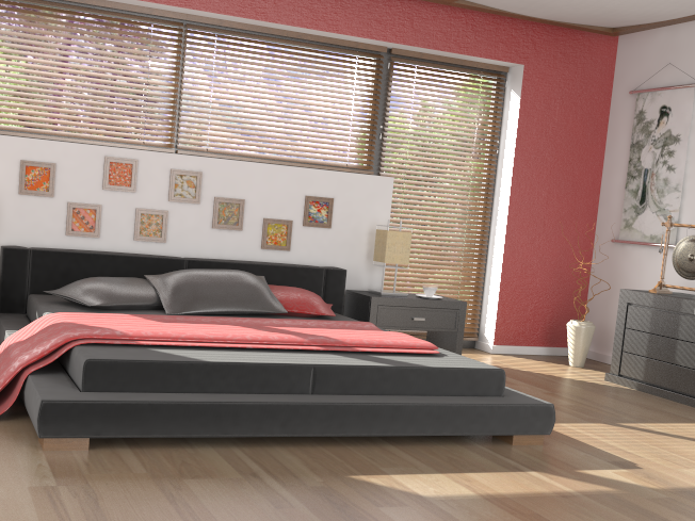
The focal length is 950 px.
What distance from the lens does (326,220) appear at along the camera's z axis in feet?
20.6

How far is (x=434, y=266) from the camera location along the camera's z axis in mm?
6971

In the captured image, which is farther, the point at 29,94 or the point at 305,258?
the point at 305,258

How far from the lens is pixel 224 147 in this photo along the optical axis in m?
6.23

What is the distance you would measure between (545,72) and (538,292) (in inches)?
63.2

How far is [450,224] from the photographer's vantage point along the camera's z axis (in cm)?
700

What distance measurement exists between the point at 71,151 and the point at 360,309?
6.70 feet

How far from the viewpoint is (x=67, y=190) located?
5577mm

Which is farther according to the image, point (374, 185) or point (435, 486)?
point (374, 185)

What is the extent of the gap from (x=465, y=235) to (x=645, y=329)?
1597 millimetres

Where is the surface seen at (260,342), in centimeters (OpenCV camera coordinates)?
(-38, 36, 408)

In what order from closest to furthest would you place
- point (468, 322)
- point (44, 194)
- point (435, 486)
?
point (435, 486) < point (44, 194) < point (468, 322)

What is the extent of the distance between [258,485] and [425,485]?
2.01 feet

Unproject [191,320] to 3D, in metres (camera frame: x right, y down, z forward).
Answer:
(-0.77, 0.29, 4.60)

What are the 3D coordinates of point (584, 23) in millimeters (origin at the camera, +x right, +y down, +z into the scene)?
(1632, -1629, 6692)

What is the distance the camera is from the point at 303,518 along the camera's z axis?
2.83m

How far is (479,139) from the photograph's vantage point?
7101mm

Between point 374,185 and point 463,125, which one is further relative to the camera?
point 463,125

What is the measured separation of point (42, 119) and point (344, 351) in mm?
2693

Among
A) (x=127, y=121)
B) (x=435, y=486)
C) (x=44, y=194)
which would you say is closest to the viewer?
(x=435, y=486)

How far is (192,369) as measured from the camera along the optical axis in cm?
361

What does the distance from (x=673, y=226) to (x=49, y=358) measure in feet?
14.7

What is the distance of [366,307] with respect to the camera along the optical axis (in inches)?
238
